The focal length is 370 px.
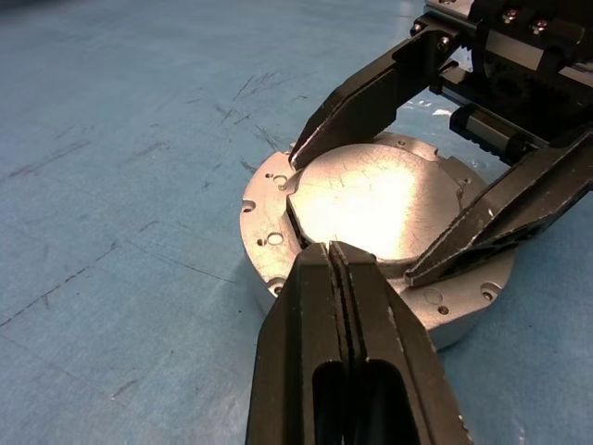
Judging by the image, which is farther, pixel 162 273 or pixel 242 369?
pixel 162 273

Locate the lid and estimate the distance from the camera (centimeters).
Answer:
(371, 199), 12.3 centimeters

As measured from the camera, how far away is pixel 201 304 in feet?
0.469

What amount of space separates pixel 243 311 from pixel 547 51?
13.2cm

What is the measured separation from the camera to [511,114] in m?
0.138

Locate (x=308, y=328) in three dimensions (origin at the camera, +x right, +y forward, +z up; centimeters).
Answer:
(0.2, 6.4, -1.8)

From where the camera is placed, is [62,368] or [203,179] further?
[203,179]

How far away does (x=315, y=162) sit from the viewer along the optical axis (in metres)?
0.134

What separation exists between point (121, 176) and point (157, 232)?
52 mm

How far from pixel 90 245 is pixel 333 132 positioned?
0.119 meters

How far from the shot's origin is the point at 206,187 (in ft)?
0.632

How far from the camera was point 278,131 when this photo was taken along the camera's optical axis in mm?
230

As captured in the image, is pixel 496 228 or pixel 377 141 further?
pixel 377 141

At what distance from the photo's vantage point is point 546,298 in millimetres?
142

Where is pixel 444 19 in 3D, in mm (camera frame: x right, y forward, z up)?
(54, 132, 75)

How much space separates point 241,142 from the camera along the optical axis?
0.222 m

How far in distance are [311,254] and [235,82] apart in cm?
22.3

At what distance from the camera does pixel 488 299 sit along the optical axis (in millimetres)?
111
